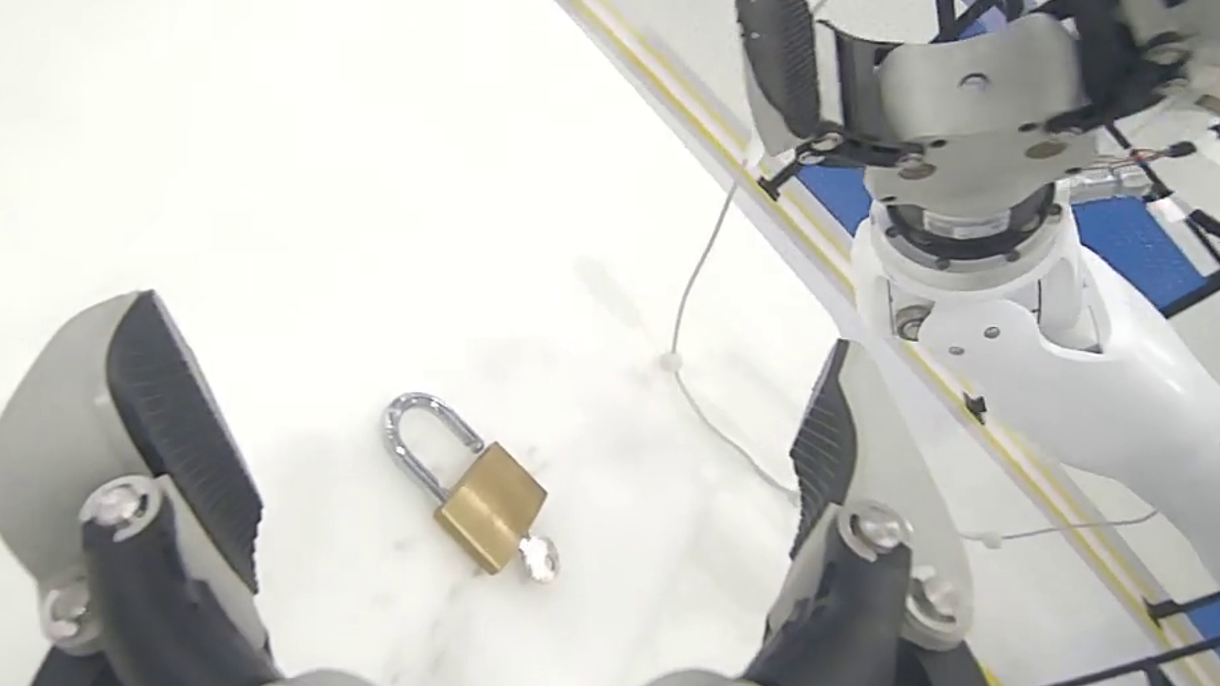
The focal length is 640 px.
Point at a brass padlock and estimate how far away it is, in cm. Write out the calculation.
Location: (488, 513)
Endpoints: (388, 406), (558, 571)
Size in the image = sqrt((558 - 388)**2 + (571 - 406)**2) = 237 px
True size ~ 10.1 cm
Depth = focal length * true size / size in the image = 640 * 10.1 / 237 = 27.3 cm
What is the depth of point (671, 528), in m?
0.338
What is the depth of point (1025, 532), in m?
2.736
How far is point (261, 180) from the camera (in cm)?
28.8
